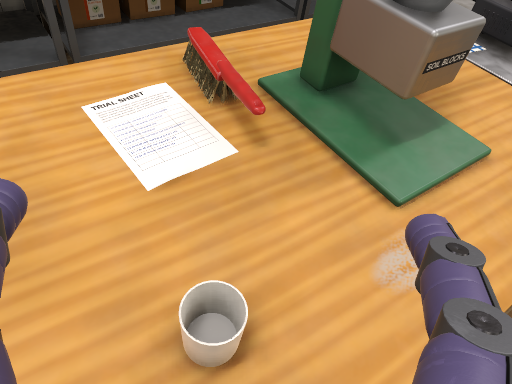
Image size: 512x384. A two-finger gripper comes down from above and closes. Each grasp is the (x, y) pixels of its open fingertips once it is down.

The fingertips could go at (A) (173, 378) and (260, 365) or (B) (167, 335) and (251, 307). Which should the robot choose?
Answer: B

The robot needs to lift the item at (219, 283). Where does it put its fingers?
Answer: [[168, 333], [253, 339]]

